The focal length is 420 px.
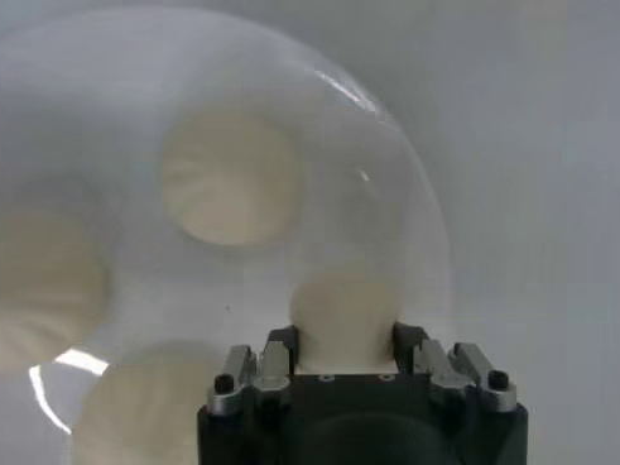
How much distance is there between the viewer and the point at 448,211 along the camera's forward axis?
29.8 centimetres

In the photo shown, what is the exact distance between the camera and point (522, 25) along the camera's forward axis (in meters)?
0.312

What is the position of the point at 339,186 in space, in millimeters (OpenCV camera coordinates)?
(19, -29, 268)

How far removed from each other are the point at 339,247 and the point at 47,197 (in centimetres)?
16.8

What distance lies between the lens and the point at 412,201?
10.51 inches

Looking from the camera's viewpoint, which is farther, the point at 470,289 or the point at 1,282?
the point at 470,289

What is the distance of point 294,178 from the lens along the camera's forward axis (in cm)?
26.4

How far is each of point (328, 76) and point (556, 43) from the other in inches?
8.01

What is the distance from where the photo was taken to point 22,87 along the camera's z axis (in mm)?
217

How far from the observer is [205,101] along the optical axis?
246 millimetres

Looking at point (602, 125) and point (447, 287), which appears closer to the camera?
point (447, 287)

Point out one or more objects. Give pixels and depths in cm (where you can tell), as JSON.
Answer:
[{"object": "baozi", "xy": [344, 307]}, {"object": "plate", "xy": [405, 190], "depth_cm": 26.6}]

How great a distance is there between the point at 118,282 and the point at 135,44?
5.14 inches

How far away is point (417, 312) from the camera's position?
27.5 centimetres

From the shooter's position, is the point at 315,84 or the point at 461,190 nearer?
the point at 315,84

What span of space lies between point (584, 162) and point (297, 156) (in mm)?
241

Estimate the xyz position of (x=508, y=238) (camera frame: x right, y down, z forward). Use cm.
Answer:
(15.2, 0.4, 31.2)

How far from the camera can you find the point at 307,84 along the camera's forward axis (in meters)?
0.252
